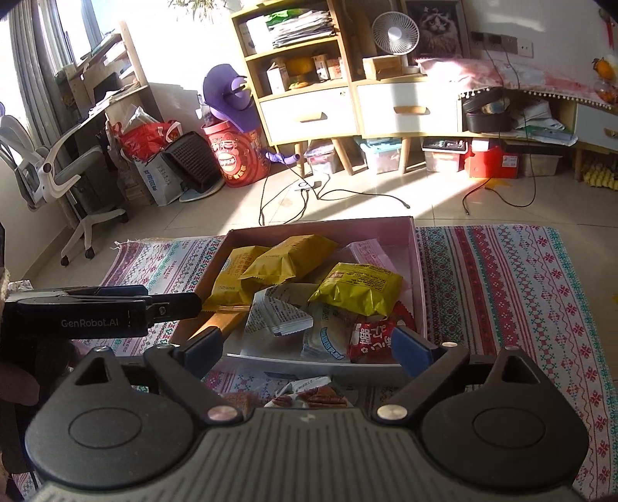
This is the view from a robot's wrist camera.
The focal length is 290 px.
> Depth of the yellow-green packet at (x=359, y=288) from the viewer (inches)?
roughly 10.0 in
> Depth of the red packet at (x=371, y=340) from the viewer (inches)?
roughly 9.4 in
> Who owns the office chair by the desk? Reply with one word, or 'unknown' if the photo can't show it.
Unknown
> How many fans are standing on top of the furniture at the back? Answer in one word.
One
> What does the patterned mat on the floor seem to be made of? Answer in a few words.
Woven fabric
